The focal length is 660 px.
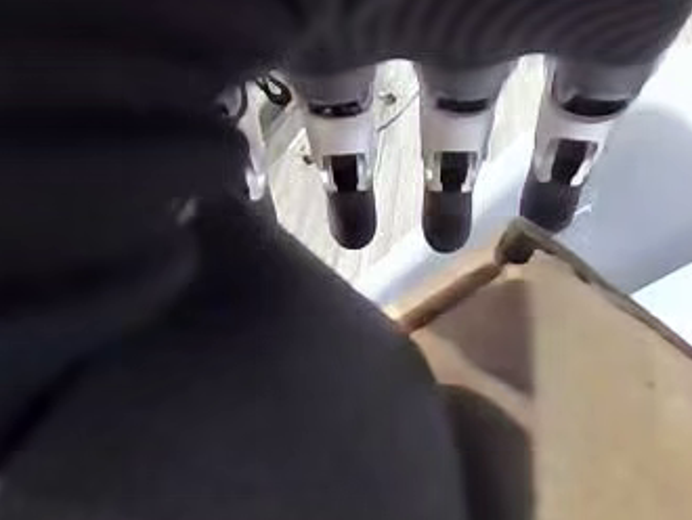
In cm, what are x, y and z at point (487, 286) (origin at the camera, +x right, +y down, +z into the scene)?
(2.3, 0.4, 10.7)

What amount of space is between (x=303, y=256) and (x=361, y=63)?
0.116ft

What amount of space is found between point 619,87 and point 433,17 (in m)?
0.038

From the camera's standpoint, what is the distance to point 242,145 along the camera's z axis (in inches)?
2.77

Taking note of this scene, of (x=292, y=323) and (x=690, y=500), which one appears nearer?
(x=292, y=323)

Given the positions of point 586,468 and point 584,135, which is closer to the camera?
point 586,468

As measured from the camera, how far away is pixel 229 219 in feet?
0.237

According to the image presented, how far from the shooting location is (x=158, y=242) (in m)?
0.062

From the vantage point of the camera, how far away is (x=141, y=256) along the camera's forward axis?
6.1cm

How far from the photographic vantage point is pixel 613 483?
92mm

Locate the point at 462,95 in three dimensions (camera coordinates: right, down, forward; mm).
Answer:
(20, -28, 115)

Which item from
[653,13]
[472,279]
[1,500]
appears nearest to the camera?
[1,500]

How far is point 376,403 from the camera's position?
7.4cm

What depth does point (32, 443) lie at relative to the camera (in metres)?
0.054

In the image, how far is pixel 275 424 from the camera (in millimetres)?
65

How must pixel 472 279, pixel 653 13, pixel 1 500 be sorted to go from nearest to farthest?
pixel 1 500, pixel 653 13, pixel 472 279

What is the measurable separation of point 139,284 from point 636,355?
8.8 centimetres

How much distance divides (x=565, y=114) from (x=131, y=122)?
0.273 feet

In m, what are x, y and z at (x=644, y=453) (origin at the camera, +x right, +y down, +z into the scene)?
(0.046, 0.030, 0.100)

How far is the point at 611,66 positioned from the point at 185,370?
77 millimetres

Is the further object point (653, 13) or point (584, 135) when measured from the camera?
point (584, 135)

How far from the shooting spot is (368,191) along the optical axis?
0.519 feet
